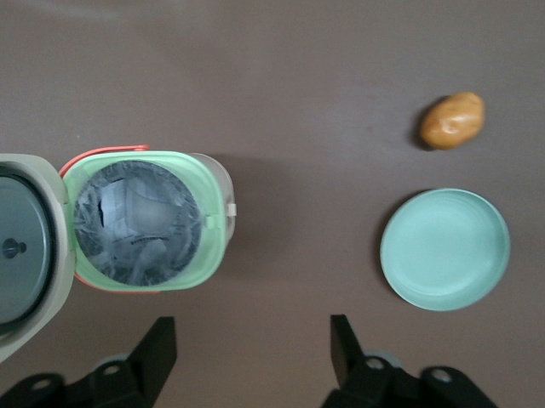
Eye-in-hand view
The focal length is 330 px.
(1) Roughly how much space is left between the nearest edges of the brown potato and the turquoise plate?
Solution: 6.4 cm
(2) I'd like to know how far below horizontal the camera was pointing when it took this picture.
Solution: 81 degrees
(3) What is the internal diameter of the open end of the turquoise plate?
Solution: 18.7 cm
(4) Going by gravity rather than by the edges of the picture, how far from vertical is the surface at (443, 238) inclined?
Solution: 89 degrees
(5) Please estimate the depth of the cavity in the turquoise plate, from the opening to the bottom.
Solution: 1.5 cm
